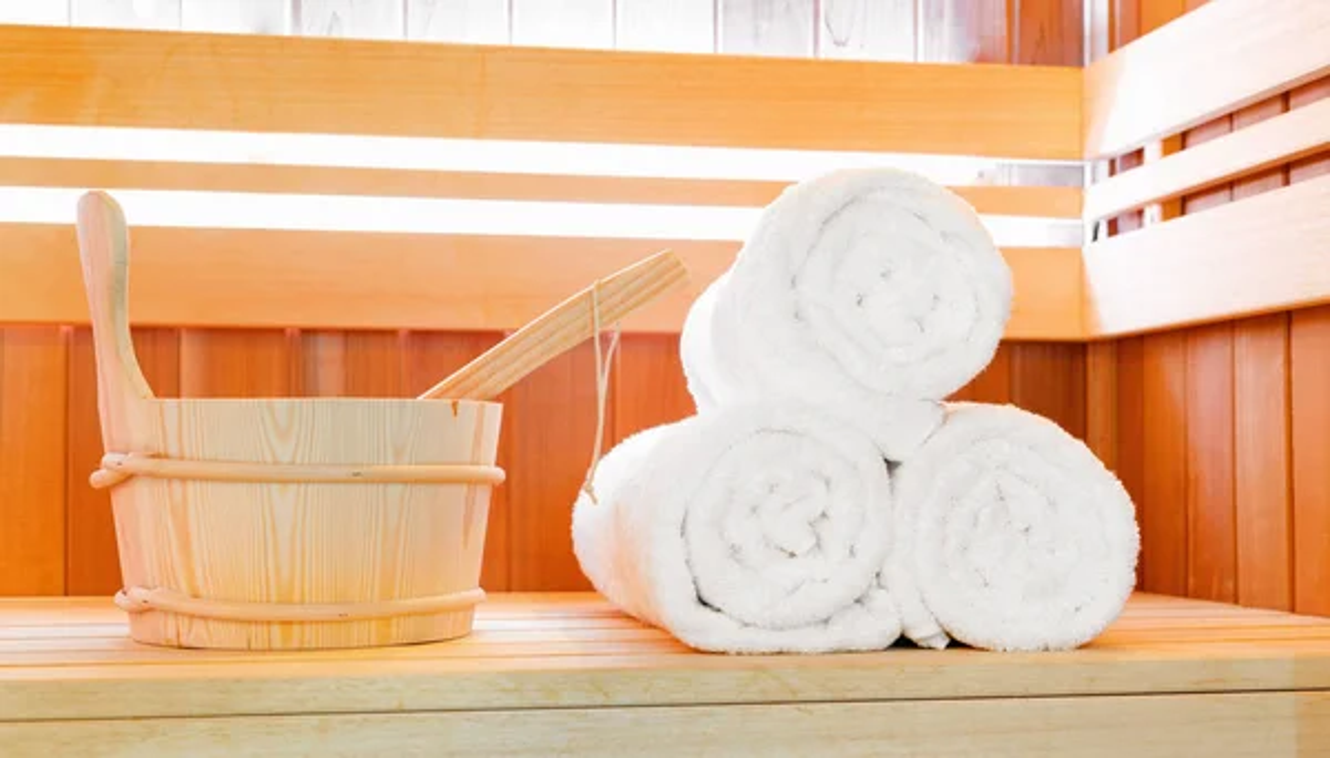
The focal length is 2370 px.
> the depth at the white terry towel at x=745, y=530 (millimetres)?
1450 mm.
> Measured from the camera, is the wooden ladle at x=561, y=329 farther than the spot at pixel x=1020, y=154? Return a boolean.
False
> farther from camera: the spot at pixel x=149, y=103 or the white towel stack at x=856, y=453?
The spot at pixel x=149, y=103.
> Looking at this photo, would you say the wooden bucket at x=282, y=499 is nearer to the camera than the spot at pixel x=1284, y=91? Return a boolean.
True
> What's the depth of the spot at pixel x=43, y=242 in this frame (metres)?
1.803 m.
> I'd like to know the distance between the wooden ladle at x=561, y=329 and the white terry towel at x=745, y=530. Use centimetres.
21.7 cm.
